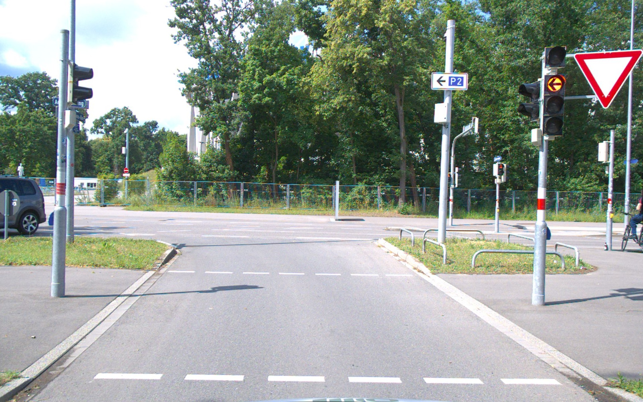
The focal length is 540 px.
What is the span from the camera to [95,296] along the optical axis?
764 cm

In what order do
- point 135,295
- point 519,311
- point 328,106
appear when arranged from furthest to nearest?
point 328,106 > point 135,295 > point 519,311

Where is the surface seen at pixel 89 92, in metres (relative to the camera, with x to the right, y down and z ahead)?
(-3.26, -1.37, 7.41)

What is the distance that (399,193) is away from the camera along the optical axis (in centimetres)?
3975

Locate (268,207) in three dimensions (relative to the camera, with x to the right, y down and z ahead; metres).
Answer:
(-4.44, 0.75, 41.30)

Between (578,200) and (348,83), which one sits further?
(578,200)

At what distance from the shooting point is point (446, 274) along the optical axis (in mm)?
10404

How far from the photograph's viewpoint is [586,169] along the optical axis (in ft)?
146

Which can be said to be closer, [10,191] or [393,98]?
[10,191]

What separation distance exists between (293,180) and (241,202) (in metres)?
5.66

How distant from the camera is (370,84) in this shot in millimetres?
43805

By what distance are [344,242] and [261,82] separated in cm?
2884

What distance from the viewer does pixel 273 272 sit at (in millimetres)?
10402

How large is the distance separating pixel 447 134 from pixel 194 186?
20.2 metres

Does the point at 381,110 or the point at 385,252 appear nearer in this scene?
the point at 385,252

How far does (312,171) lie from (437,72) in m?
31.1

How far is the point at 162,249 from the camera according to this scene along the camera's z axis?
41.3 ft

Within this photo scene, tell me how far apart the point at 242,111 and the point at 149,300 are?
36045mm

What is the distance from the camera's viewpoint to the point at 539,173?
43437mm

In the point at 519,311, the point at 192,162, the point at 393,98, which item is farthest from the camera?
the point at 192,162

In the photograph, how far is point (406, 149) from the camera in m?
43.0

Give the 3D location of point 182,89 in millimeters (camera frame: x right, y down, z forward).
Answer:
(-11566, -8263, 43223)

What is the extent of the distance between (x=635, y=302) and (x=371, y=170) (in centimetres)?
3669
